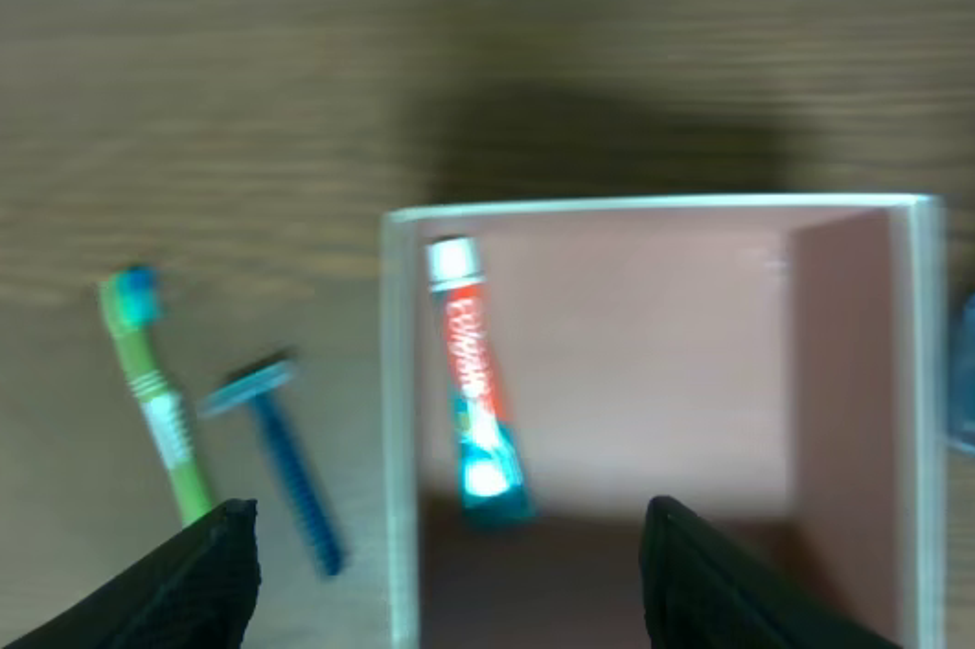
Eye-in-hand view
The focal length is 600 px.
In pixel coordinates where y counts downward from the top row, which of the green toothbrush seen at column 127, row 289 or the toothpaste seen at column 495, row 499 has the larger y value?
The toothpaste
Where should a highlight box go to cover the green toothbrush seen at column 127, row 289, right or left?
Left
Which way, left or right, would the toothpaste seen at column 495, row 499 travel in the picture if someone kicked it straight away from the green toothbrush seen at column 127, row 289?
Right
